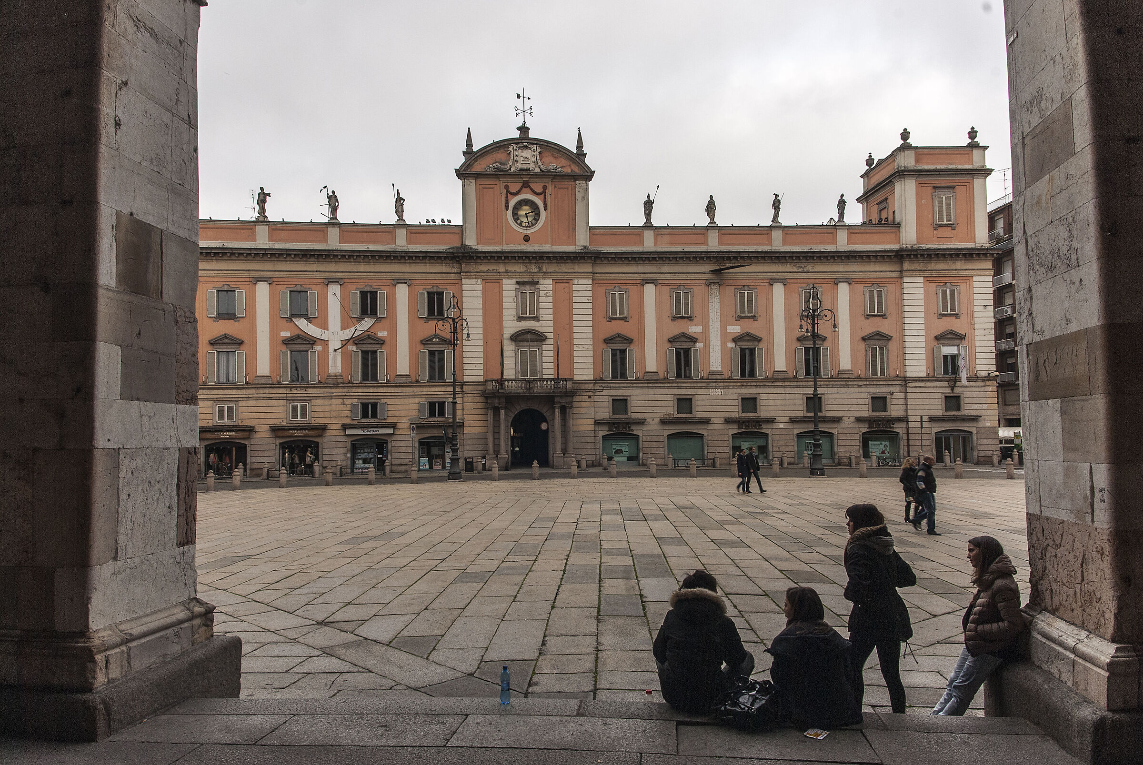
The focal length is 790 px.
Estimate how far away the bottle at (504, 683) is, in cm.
472.0
